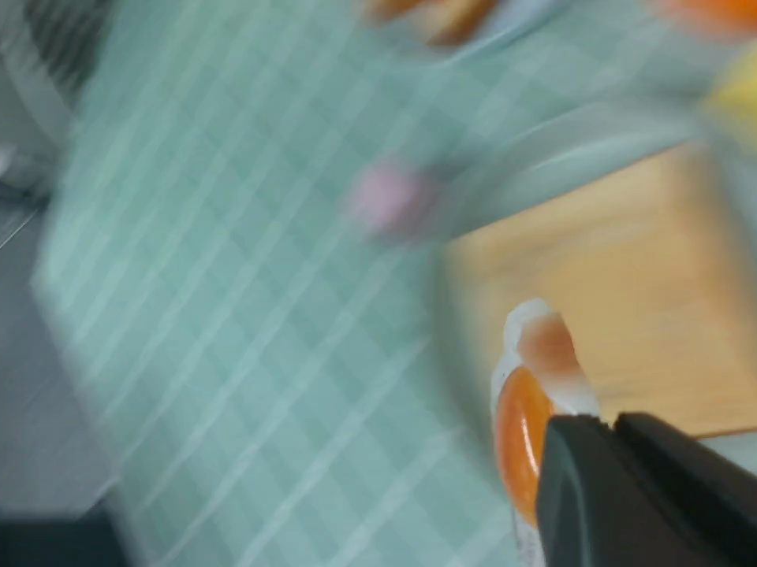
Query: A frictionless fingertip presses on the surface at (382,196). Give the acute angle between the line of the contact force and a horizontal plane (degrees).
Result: 75
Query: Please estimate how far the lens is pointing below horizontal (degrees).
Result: 48
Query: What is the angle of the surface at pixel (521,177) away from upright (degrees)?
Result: 61
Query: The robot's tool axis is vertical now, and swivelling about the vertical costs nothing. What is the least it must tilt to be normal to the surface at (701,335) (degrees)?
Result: 4
